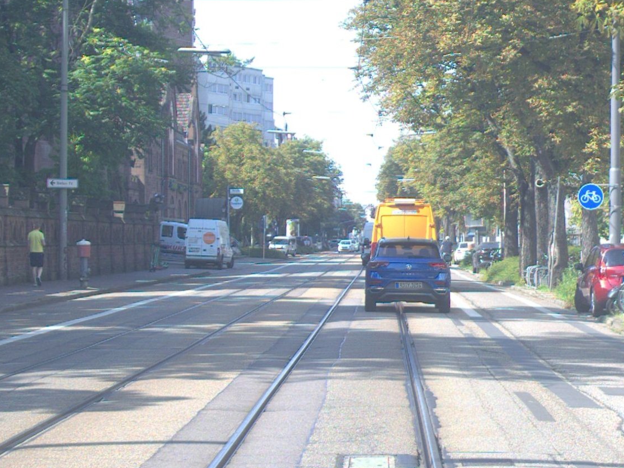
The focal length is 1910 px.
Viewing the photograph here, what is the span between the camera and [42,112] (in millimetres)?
68071

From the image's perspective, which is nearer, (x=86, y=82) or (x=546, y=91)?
(x=546, y=91)

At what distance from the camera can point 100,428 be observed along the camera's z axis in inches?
605

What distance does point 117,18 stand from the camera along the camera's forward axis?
70.8 metres

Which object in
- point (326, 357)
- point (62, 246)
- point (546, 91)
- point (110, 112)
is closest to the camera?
point (326, 357)

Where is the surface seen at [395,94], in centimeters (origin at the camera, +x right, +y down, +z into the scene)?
(346, -572, 7890)

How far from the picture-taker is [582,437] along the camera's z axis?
15.2 meters

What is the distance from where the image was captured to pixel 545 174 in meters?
70.0

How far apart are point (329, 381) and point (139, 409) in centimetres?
385

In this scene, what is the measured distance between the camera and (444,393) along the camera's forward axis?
19222 millimetres

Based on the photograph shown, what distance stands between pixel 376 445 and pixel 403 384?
593 centimetres

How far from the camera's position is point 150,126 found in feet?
223

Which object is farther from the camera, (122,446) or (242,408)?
(242,408)

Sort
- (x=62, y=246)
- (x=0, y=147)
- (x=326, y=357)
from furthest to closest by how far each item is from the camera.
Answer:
(x=0, y=147) > (x=62, y=246) > (x=326, y=357)

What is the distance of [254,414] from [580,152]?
3580 cm

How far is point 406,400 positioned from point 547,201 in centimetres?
5126

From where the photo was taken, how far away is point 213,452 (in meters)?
13.7

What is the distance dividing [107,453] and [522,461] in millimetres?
2949

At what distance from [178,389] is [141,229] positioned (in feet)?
196

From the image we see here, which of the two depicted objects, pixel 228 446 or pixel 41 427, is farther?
pixel 41 427

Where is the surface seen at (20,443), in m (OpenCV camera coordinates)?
(-2.18, 1.56, 14.38)

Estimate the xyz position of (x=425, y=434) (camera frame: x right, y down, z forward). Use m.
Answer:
(0.89, 1.56, 14.88)

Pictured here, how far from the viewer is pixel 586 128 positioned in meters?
46.7
